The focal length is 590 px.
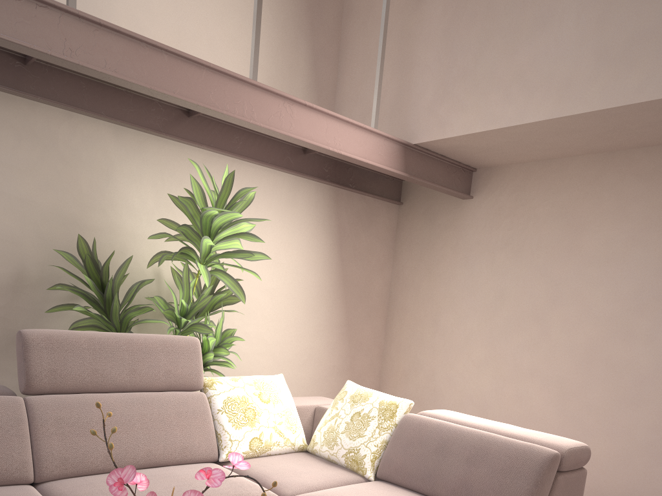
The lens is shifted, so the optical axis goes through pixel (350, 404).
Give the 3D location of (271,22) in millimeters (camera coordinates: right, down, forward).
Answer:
(-522, -2508, 3841)

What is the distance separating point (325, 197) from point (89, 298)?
2.00 m

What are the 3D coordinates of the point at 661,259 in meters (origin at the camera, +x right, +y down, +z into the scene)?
(1.77, -0.83, 3.33)

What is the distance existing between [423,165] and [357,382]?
1744mm

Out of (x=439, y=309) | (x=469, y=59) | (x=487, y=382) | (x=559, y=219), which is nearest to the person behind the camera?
(x=469, y=59)

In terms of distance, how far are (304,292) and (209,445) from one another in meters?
1.91

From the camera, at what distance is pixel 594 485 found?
3.67 meters

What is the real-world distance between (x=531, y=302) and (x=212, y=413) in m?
2.31

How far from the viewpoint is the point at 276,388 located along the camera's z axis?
3038 mm

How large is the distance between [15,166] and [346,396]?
2.03 meters

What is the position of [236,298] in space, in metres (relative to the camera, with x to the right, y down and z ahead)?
(-0.68, -0.63, 3.50)

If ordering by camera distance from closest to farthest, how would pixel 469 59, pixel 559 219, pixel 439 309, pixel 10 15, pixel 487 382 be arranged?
1. pixel 10 15
2. pixel 469 59
3. pixel 559 219
4. pixel 487 382
5. pixel 439 309

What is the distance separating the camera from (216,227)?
3.00 meters

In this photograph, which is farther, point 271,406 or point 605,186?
point 605,186

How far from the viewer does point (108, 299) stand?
2.98m

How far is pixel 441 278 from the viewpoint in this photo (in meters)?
4.49

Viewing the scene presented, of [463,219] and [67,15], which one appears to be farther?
[463,219]

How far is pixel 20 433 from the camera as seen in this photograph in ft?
7.25

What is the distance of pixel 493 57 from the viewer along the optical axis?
3310 millimetres

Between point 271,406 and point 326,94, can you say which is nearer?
point 271,406

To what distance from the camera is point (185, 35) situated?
3.49 meters

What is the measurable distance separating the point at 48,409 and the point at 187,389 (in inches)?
25.1

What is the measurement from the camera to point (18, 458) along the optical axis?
218cm
